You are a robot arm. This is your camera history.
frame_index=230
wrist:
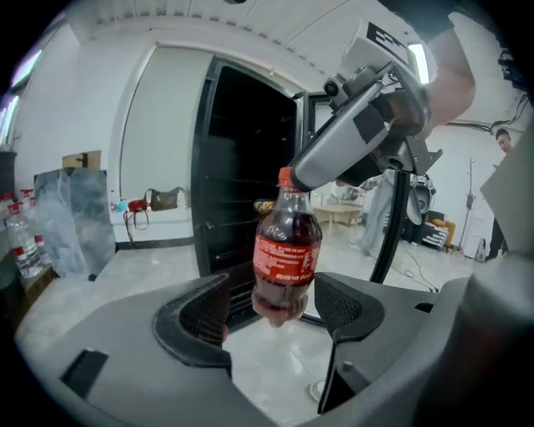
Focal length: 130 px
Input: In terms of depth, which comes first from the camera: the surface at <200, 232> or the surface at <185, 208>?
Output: The surface at <200, 232>
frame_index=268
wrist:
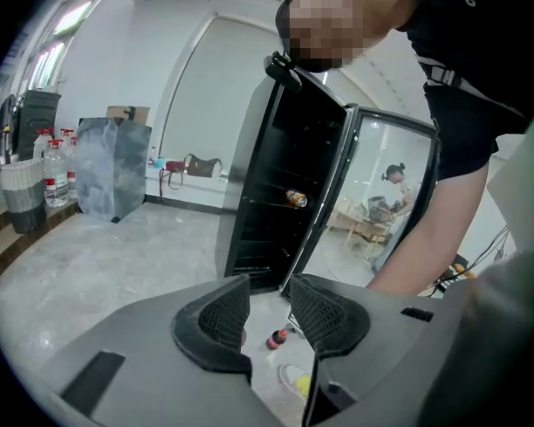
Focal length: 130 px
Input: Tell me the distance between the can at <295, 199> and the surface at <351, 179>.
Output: 276 mm
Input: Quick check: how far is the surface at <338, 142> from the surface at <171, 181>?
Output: 1528 mm
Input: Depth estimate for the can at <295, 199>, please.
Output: 627 mm
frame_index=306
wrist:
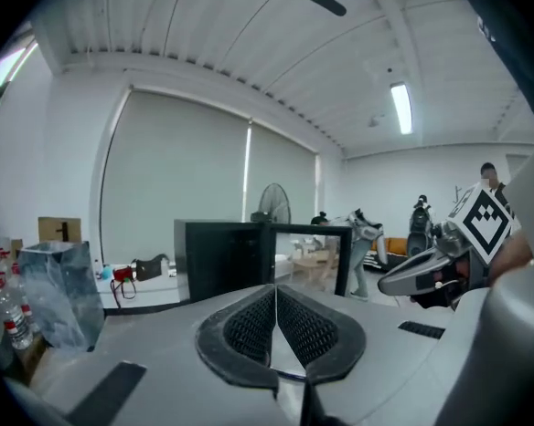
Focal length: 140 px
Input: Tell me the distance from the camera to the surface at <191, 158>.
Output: 1534 mm
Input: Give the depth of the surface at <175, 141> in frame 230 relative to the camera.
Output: 1074 mm
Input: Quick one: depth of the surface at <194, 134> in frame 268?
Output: 1261 mm
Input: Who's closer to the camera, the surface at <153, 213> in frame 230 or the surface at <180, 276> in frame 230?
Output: The surface at <180, 276> in frame 230
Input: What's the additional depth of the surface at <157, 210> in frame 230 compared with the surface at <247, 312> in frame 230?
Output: 478 mm
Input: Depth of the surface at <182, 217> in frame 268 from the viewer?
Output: 1103 mm
